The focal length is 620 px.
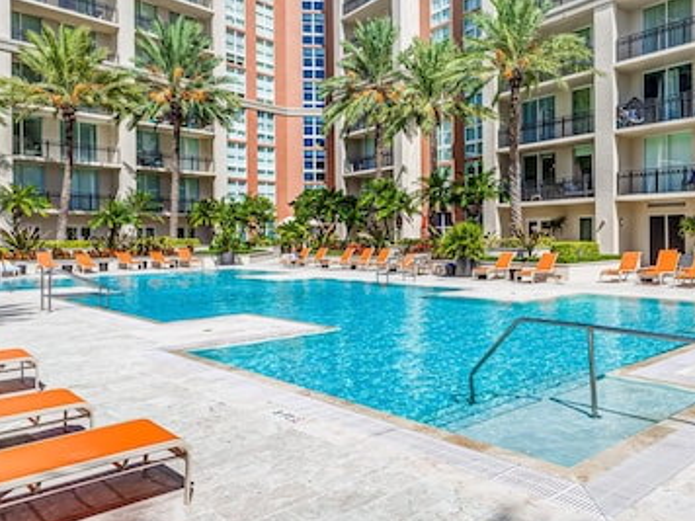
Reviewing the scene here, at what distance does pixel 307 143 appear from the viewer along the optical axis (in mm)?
52198

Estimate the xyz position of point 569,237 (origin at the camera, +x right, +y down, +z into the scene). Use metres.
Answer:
(11.43, -1.23, 31.20)

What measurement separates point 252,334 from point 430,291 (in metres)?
9.14

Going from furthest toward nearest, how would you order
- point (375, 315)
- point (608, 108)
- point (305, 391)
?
point (608, 108) > point (375, 315) > point (305, 391)

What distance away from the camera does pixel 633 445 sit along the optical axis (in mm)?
5140

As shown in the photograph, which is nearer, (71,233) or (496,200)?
(496,200)

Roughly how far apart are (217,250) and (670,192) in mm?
22699

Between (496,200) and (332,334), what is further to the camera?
(496,200)

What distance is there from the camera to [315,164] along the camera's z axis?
52.5 m

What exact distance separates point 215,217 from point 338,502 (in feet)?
120

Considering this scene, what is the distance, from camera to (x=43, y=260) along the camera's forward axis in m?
18.1

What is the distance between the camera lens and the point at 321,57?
5265 centimetres

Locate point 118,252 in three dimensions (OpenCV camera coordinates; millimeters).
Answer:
(-11235, -452, 31449)

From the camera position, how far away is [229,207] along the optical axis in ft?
130

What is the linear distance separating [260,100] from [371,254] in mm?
25085

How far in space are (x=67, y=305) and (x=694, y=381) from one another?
14604 mm

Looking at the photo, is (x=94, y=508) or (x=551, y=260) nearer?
(x=94, y=508)

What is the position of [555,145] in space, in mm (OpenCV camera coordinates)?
(10897, -6034, 31462)

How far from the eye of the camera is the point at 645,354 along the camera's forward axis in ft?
31.4

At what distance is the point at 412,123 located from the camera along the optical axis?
3609cm

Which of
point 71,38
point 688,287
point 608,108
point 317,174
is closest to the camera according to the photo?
point 688,287

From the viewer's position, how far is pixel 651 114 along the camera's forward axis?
88.1ft

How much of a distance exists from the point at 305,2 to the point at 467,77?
30.1 metres
